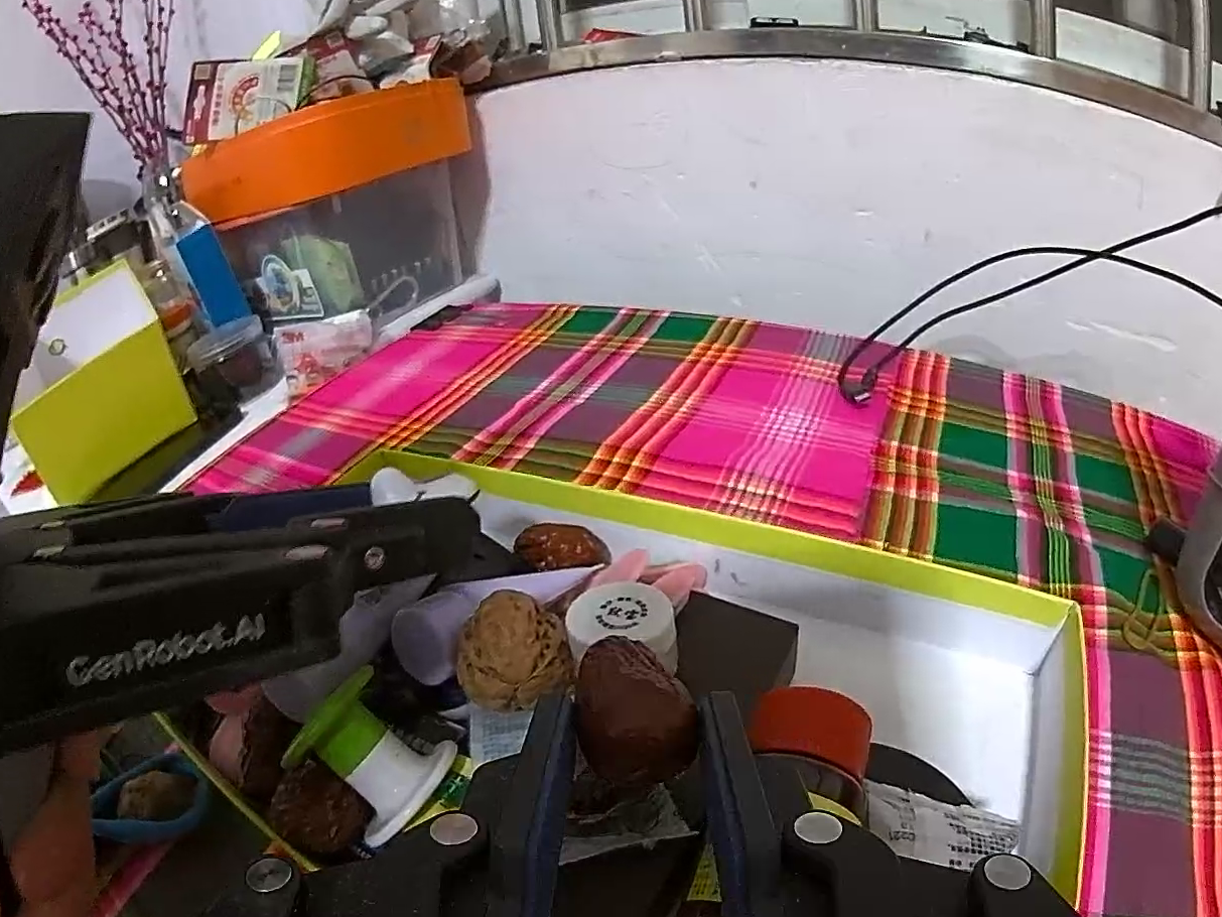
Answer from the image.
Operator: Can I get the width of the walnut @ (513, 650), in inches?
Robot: Around 1.1 in across.
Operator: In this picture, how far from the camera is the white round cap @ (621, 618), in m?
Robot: 0.152 m, roughly.
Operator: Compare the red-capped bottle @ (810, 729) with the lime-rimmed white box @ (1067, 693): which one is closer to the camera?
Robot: Pretty sure it's the red-capped bottle.
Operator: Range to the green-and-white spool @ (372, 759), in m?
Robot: I'd say 0.126 m.
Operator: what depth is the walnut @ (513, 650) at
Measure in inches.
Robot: Approximately 5.3 in.
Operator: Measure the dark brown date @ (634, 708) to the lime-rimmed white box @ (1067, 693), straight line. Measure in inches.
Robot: It's about 5.0 in.
